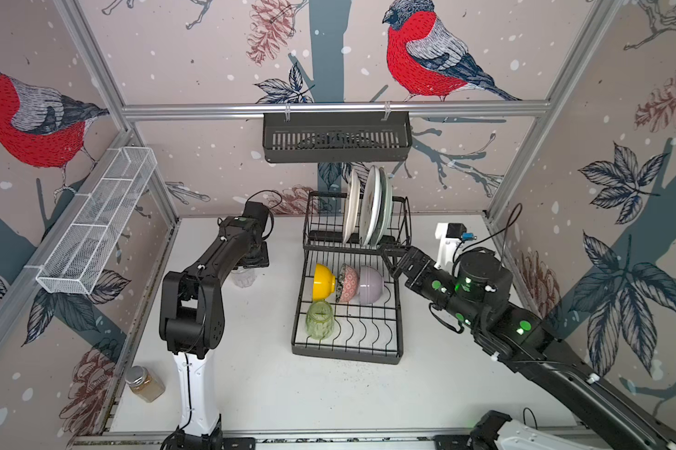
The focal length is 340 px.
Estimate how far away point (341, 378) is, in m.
0.86
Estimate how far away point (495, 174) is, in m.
1.15
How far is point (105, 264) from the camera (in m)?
0.71
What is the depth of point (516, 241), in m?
1.13
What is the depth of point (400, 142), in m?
0.95
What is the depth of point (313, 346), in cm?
90.4
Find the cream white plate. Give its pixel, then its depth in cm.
(352, 206), 75.8 cm
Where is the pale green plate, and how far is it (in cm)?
(386, 191), 75.4 cm
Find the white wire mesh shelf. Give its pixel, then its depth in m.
(101, 215), 0.808 m
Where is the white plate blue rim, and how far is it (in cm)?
(372, 209), 74.6 cm
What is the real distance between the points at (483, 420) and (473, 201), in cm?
76.4
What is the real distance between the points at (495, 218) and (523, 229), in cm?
16.0
